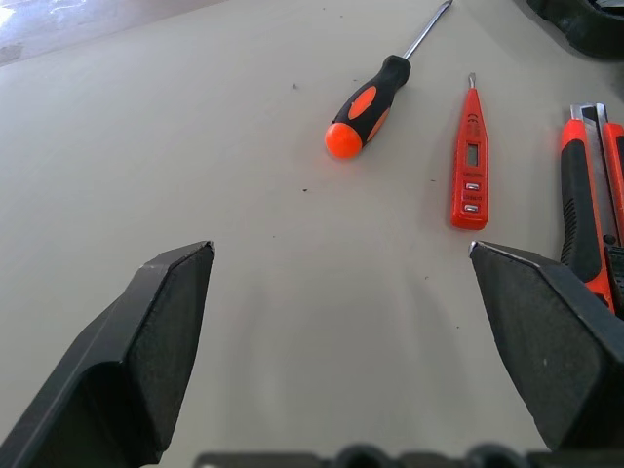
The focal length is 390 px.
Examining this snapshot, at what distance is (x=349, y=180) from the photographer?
193 mm

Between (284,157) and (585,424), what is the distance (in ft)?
0.54

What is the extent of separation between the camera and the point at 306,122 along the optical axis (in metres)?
0.21

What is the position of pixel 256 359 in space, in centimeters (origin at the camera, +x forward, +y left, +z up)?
(15.0, 2.2, -4.8)

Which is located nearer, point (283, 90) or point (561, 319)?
point (561, 319)

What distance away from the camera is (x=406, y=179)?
193mm

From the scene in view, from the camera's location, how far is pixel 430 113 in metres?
0.21

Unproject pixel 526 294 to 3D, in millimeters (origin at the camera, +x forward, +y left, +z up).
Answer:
(78, -43, -12)

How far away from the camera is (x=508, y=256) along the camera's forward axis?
8.7cm

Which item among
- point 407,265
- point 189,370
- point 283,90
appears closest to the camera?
point 189,370

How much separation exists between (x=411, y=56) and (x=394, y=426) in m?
0.20

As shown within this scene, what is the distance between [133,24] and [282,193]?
0.564ft

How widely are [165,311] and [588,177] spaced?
19.7 centimetres

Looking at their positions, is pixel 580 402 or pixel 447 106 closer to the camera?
pixel 580 402

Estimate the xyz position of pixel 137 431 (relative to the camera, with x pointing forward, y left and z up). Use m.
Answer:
(0.064, 0.029, -0.033)

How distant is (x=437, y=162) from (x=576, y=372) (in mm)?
145

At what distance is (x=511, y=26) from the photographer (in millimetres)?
237

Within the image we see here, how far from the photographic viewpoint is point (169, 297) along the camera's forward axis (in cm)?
7.2

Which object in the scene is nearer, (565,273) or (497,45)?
(565,273)

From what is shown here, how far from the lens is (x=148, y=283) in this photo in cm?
7.2

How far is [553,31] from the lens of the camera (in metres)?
0.24

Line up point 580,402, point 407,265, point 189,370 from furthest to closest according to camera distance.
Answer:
1. point 407,265
2. point 189,370
3. point 580,402

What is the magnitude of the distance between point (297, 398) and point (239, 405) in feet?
0.07
